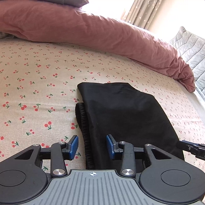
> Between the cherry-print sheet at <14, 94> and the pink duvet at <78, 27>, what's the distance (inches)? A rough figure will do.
about 14 in
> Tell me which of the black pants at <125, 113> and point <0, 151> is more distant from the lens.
the black pants at <125, 113>
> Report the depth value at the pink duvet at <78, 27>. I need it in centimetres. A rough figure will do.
about 39 cm
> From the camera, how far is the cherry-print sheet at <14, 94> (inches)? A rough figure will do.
about 8 in
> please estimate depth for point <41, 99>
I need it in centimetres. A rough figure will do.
about 22 cm
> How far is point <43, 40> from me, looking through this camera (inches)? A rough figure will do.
about 15 in
